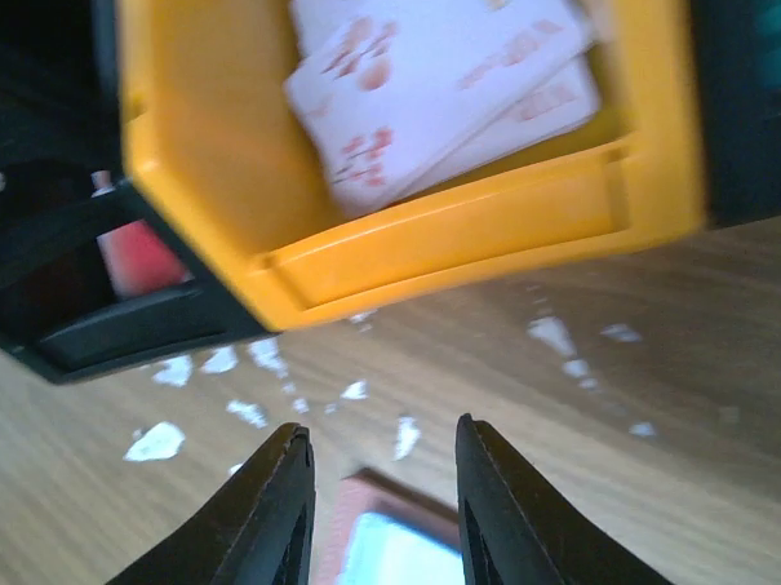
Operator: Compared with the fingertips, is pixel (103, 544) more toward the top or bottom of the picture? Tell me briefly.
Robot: Pixel (103, 544) is nearer the bottom of the picture than the fingertips.
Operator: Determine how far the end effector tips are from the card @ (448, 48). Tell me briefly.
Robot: Straight-line range from the fingertips to the card @ (448, 48): 117 mm.
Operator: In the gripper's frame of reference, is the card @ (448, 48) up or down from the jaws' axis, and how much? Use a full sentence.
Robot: The gripper's vertical error to the card @ (448, 48), expressed in its own frame, is 67 mm up.
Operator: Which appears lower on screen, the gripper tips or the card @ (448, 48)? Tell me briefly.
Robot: The gripper tips are lower in the 2D image.
